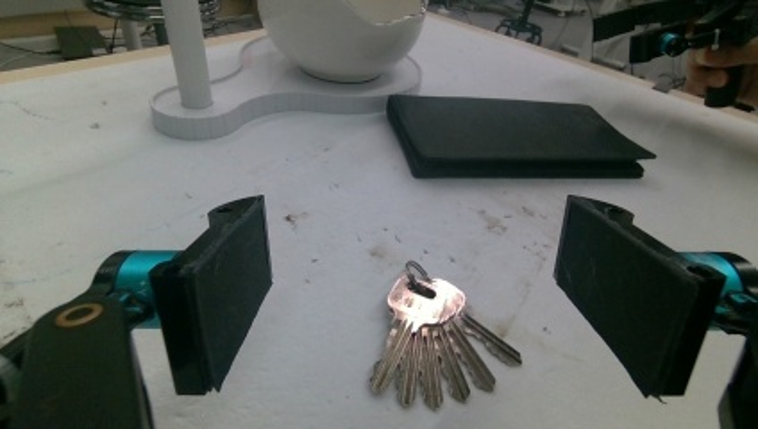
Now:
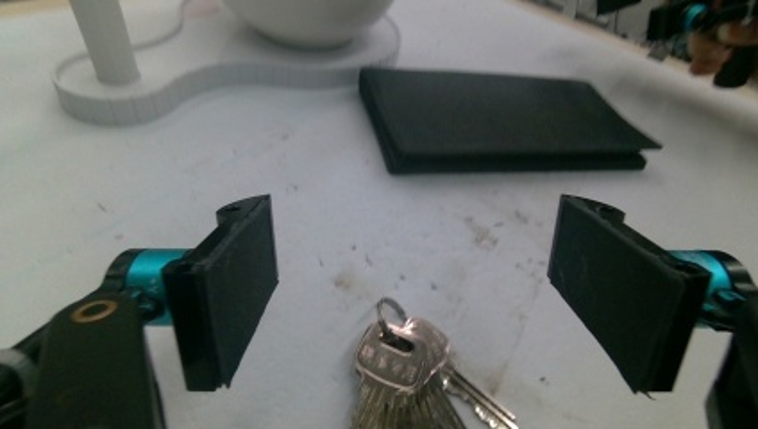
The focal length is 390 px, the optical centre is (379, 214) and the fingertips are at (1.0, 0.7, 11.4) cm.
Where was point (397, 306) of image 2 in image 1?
[421, 268]
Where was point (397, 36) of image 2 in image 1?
[419, 72]
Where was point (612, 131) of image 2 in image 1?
[610, 143]
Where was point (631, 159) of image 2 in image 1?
[630, 168]
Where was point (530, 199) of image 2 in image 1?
[536, 198]
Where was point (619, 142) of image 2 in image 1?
[617, 152]
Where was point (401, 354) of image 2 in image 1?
[425, 299]
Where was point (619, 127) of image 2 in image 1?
[616, 141]
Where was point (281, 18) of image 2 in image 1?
[321, 58]
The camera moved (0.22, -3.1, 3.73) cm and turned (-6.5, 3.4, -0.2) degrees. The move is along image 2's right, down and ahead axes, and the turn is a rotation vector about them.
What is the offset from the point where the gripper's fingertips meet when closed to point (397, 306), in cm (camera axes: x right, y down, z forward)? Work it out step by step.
Match in image 1: (421, 268)
Lens distortion: small
Without the rotation = (421, 268) rotated by (6.5, -3.4, 0.2) degrees = (397, 223)
Shift in y = 223 - 306 = -83 px
Pixels from centre = 223 - 214 = 9 px
Depth = (focal length * move down - pixels from centre * move ahead) / shift = (390 * (-3.1) - 9 * 3.73) / (-83) = (-1209 - 33.57) / (-83) = -1242.57 / (-83) = 15.0 cm
Right of the camera = (x - centre x) * depth / focal length = (397 - 379) * 15.0 / 390 = 0.7 cm
Down from the camera = (y - centre y) * depth / focal length = (306 - 214) * 15.0 / 390 = 3.5 cm
From the fingertips = (right, down, depth) - fingertips = (0.7, 3.5, 15.0) - (1.0, 0.7, 11.4) = (-0.3, 2.8, 3.6) cm
Between the fingers? no
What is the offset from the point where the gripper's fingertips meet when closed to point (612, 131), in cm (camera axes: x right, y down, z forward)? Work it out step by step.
Match in image 1: (610, 143)
Lens distortion: small
Without the rotation = (610, 143) rotated by (6.5, -3.4, 0.2) degrees = (586, 100)
Shift in y = 100 - 131 = -31 px
Pixels from centre = 100 - 214 = -114 px
Depth = (focal length * move down - pixels from centre * move ahead) / shift = (390 * (-3.1) - (-114) * 3.73) / (-31) = (-1209 - (-425.22)) / (-31) = -783.78 / (-31) = 25.3 cm
Right of the camera: about 15.3 cm
Down from the camera: about -5.5 cm
From the fingertips = (right, down, depth) - fingertips = (15.3, -5.5, 25.3) - (1.0, 0.7, 11.4) = (14.3, -6.2, 13.9) cm
Between the fingers? no
